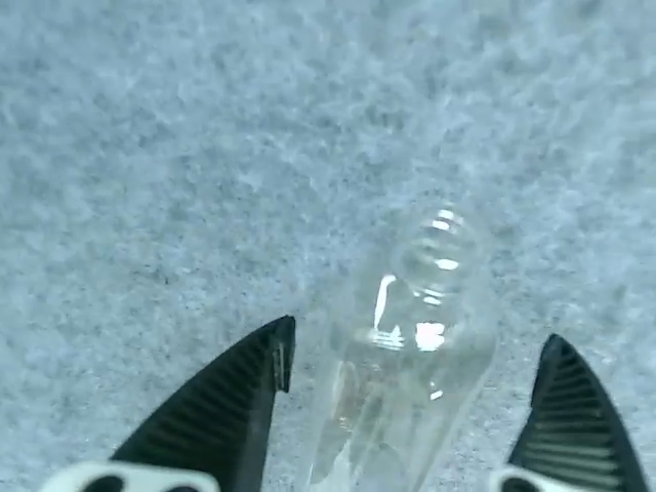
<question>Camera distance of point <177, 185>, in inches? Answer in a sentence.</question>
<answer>The distance between the lens and point <177, 185> is 4.8 inches.</answer>
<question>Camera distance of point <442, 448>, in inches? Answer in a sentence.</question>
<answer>The distance between the lens and point <442, 448> is 6.7 inches.</answer>
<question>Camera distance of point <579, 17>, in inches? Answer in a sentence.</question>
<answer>The distance between the lens and point <579, 17> is 3.6 inches.</answer>
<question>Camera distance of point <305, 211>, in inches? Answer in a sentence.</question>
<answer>The distance between the lens and point <305, 211> is 4.8 inches.</answer>
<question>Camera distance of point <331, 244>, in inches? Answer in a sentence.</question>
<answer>The distance between the lens and point <331, 244> is 5.0 inches.</answer>
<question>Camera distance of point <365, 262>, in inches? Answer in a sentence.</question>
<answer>The distance between the lens and point <365, 262> is 5.1 inches.</answer>
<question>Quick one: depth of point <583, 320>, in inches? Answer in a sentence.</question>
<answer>The camera depth at point <583, 320> is 5.2 inches.</answer>
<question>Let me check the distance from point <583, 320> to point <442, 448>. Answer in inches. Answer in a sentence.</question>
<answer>The estimated distance from point <442, 448> to point <583, 320> is 2.8 inches.</answer>
